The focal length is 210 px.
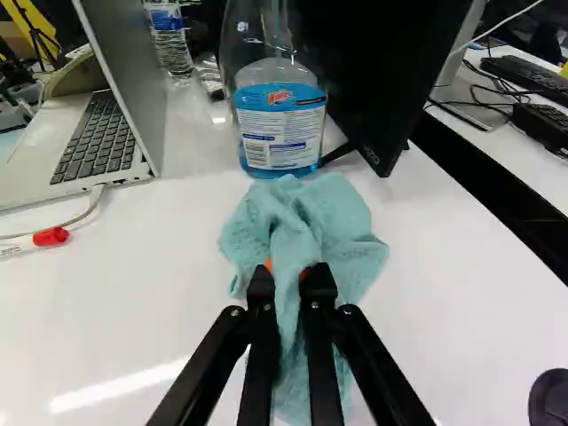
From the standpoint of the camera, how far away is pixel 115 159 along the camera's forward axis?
11.50 inches

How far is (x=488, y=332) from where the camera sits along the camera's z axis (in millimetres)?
182

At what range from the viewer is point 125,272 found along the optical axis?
0.684 ft

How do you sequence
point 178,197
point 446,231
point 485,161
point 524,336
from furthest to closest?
1. point 485,161
2. point 178,197
3. point 446,231
4. point 524,336

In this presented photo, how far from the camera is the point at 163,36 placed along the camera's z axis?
39.3cm

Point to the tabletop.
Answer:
(151, 293)

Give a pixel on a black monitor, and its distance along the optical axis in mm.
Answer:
[381, 80], 200 mm

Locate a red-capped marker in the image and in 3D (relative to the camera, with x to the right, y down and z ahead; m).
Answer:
(48, 237), at (-0.259, 0.017, 0.218)

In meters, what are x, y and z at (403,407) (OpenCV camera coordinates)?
(0.042, 0.071, 0.079)

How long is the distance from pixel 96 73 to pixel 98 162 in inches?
9.47

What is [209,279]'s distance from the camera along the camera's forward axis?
8.16 inches

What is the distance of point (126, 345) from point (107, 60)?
0.808ft

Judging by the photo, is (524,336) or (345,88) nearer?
(524,336)

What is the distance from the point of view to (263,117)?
0.714 ft

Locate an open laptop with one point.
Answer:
[98, 133]

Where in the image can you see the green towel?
(343, 214)

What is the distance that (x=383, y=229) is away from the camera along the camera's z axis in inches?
9.65

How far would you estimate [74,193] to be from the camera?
260mm

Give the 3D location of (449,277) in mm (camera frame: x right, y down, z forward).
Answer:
(157, 56, 212)

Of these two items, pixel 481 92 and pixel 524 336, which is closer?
pixel 524 336

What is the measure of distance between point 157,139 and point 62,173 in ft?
0.42

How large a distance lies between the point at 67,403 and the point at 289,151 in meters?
0.29
